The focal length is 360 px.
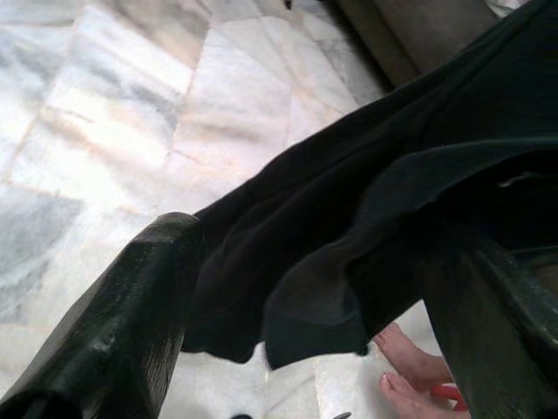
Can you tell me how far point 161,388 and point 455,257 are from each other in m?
0.07

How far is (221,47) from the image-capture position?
1.10 metres

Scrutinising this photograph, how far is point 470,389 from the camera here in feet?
0.24

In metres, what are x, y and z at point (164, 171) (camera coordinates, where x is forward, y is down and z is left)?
(0.818, -0.089, 0.281)

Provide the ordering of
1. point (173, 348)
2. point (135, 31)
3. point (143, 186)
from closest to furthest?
1. point (173, 348)
2. point (143, 186)
3. point (135, 31)

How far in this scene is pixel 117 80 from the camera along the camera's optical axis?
2.781 ft

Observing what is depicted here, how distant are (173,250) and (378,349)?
3.325 feet

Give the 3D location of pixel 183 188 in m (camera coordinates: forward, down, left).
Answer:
(0.827, -0.051, 0.238)

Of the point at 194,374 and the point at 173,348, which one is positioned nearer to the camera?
the point at 173,348

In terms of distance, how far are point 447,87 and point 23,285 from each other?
0.71 meters

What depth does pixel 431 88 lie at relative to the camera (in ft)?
0.30

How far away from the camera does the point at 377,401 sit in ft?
2.93

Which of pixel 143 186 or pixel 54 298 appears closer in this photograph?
pixel 54 298

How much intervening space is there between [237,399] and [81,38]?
900mm

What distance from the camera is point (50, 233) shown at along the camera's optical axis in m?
0.64

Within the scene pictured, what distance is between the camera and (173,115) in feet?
2.92

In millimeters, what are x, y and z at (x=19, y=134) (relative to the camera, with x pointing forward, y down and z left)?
(683, -148, 521)

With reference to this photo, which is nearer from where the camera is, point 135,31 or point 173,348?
point 173,348

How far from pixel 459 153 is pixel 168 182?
79.7 cm

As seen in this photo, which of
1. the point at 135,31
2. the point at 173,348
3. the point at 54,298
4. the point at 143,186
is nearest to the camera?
the point at 173,348

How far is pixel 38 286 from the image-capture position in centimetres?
59.9

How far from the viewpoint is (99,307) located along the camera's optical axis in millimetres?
56

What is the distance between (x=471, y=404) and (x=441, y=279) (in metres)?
0.03
